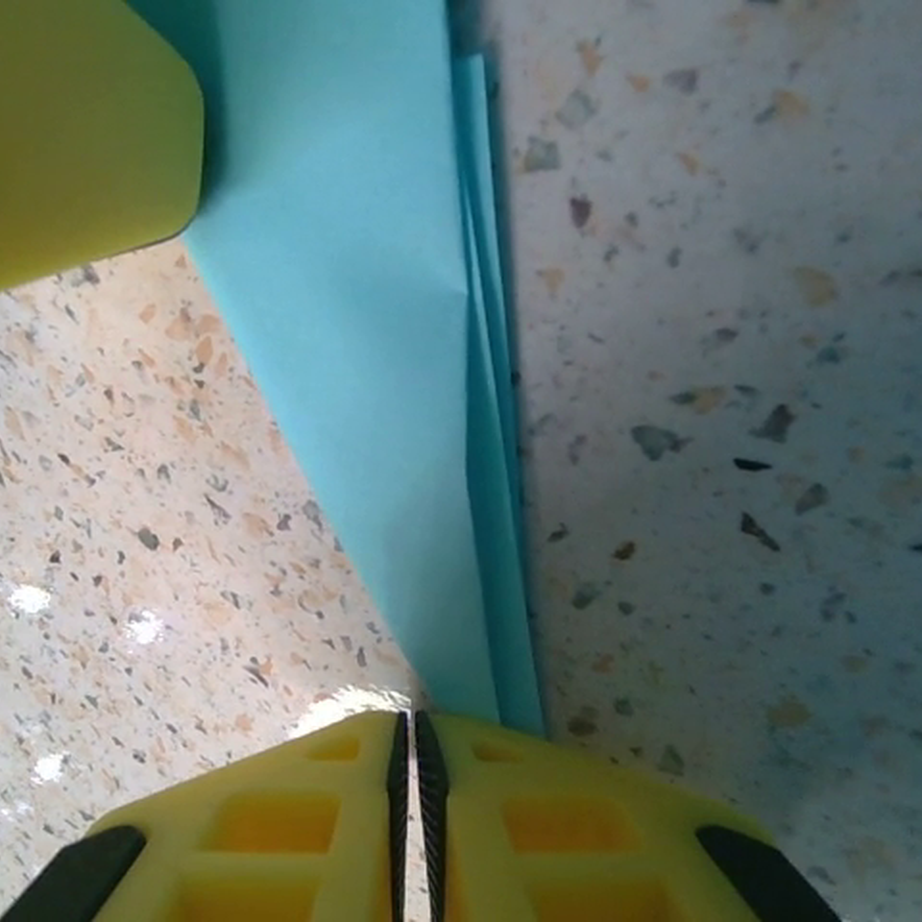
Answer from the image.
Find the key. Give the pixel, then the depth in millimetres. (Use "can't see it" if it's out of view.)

can't see it

Find the paper and give the pixel. (Use "can't see it" if it's out of view.)

<346, 346>

